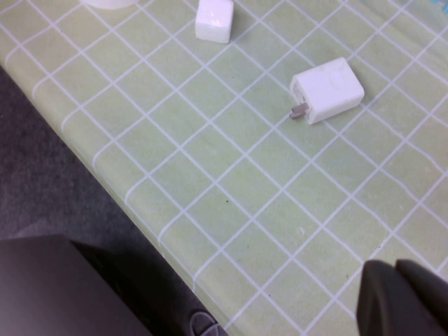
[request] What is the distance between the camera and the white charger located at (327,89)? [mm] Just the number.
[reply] 385
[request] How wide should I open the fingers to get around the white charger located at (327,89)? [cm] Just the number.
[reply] 5.7
